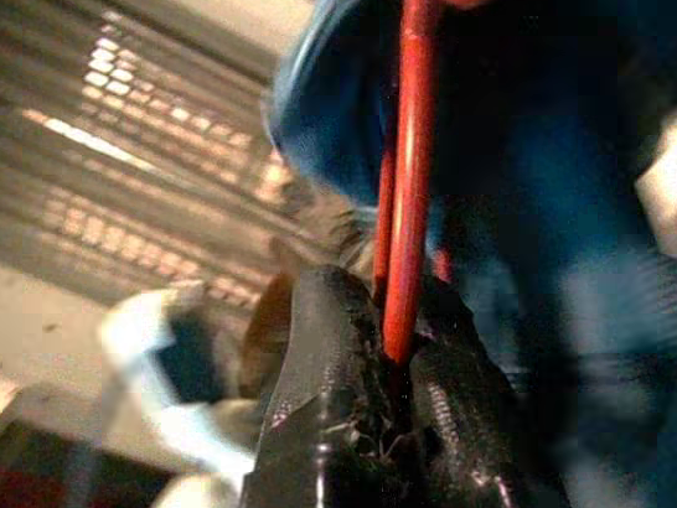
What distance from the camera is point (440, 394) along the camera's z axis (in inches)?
2.43

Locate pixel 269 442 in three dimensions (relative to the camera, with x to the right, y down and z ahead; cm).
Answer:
(-0.8, 2.3, 6.1)

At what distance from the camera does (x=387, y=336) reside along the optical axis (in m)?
0.069

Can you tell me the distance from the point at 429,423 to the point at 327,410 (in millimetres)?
13

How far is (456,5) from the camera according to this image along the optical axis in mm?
66

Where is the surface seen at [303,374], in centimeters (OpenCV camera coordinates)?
(-0.4, 1.5, 6.4)

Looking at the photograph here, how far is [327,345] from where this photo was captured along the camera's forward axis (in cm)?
6.5

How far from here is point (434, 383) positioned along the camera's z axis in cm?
6.3

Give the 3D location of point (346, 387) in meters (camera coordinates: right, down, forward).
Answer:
(0.001, 0.016, 0.060)

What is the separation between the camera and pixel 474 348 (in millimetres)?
68

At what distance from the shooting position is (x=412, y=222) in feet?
0.222

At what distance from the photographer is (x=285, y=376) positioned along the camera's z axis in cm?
6.6

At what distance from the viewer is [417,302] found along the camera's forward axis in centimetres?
6.9
